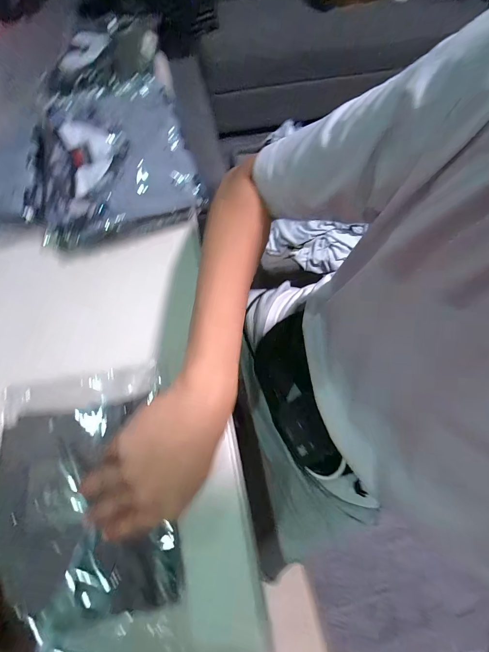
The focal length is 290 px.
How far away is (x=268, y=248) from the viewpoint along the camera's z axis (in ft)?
3.01

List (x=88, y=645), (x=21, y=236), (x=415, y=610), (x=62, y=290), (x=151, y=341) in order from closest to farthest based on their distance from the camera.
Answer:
(x=88, y=645) < (x=21, y=236) < (x=62, y=290) < (x=151, y=341) < (x=415, y=610)

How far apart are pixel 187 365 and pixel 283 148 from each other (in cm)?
23.1

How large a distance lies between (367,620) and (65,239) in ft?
3.84

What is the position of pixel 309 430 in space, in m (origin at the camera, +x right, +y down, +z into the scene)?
(0.085, 0.132, 0.419)

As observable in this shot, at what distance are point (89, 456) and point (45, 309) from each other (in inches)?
10.94

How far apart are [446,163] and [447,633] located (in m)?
1.17

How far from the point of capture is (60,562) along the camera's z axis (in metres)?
0.28

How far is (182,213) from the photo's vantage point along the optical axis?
15.53 inches

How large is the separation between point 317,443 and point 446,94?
0.39 m

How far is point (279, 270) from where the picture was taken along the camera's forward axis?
904 mm

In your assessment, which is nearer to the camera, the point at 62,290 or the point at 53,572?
the point at 53,572

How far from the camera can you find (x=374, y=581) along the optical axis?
0.93 meters

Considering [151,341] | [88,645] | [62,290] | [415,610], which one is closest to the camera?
[88,645]

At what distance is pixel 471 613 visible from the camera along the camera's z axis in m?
0.88

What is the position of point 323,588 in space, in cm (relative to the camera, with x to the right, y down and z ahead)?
(21.4, 71.1, 93.1)

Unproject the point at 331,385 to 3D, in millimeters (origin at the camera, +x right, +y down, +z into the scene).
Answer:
(109, 69, 389)

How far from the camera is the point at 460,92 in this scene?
0.508 feet

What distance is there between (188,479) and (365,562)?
964 millimetres

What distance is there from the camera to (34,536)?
28.4 centimetres

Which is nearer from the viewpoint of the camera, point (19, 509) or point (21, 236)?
point (19, 509)

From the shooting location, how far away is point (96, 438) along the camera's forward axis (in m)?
0.31

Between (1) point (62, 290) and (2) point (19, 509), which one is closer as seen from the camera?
(2) point (19, 509)
